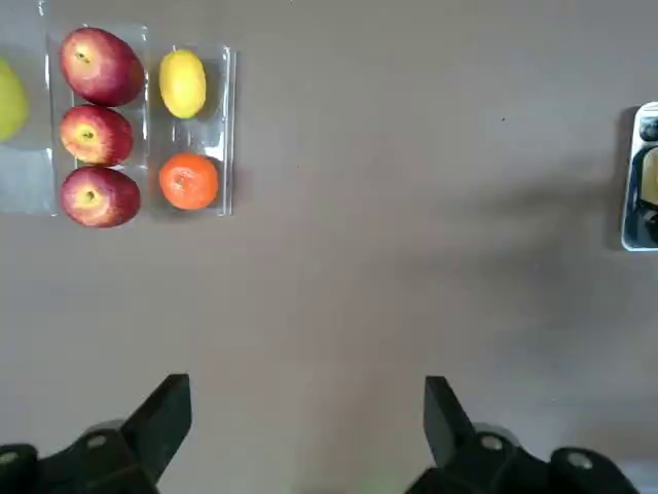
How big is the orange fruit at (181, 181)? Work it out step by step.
Actual span ≈ 7.5 cm
Edges: (159, 181), (219, 181)
Apparent span = 219 − 159 = 60 px
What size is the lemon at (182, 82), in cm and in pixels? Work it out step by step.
Actual span ≈ 8.3 cm
Edges: (182, 48), (182, 118)
Apparent span = 118 − 48 = 70 px
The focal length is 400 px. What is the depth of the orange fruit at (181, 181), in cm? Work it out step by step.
Depth = focal length × actual span ÷ apparent span = 400 × 7.5 ÷ 60 = 50.0 cm
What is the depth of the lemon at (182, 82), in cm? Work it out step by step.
Depth = focal length × actual span ÷ apparent span = 400 × 8.3 ÷ 70 = 47.4 cm
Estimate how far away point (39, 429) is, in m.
0.682
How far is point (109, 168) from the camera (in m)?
0.477
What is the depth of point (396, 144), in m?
0.563
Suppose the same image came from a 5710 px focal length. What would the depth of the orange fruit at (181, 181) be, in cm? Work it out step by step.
Depth = focal length × actual span ÷ apparent span = 5710 × 7.5 ÷ 60 = 713.8 cm
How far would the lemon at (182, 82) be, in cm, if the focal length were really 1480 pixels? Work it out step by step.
Depth = focal length × actual span ÷ apparent span = 1480 × 8.3 ÷ 70 = 175.5 cm
